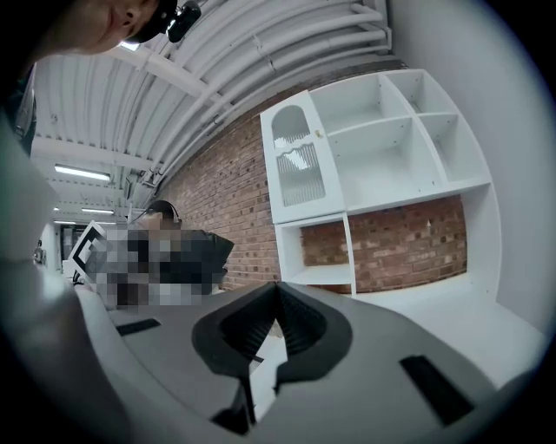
| point (224, 196) depth value (centimetres) | 117.2 |
| point (263, 257) ↔ point (224, 196) distance (centimetres) | 67.8 |
| point (328, 238) → point (221, 159) length (centimetres) | 125.5 |
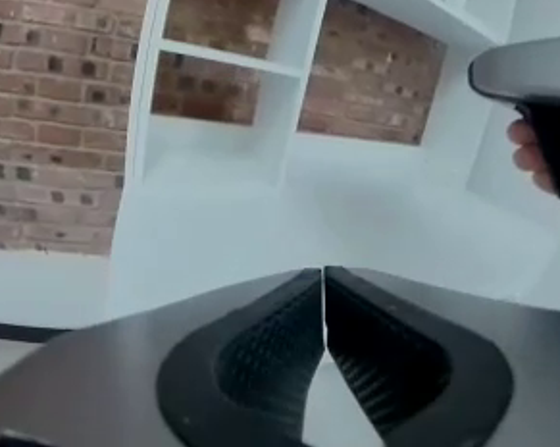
| point (493, 191) depth value (centimetres) | 82.8 |
| point (493, 191) ↔ point (247, 160) distance (centimetres) | 79.8 |
| point (245, 264) → point (428, 87) length (centimetres) | 101.8 |
